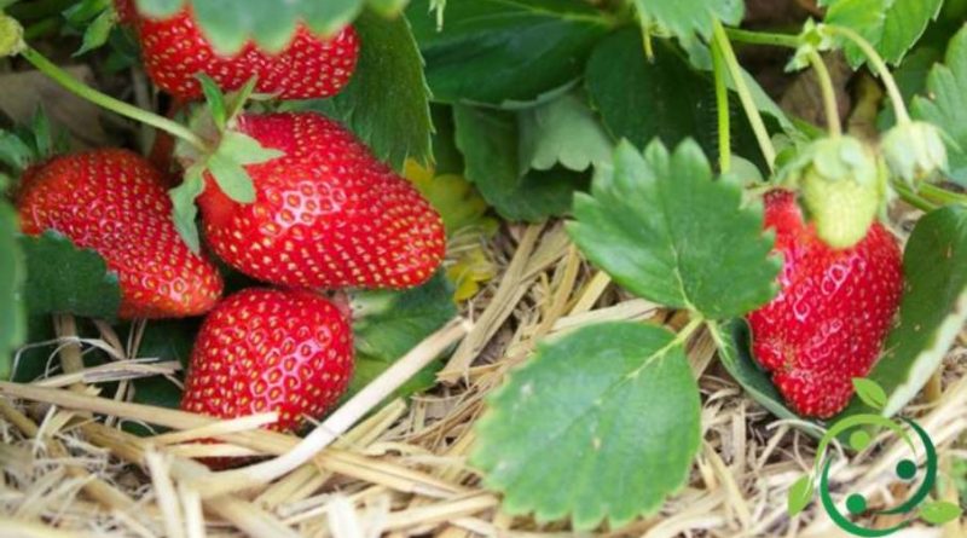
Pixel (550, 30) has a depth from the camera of 473 millimetres.
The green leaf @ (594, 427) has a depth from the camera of 383 millimetres.
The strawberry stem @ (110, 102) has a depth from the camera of 415 millimetres.
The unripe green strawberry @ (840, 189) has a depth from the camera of 377 millimetres.
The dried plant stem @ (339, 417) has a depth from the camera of 409 millimetres.
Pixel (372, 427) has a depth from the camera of 421 millimetres.
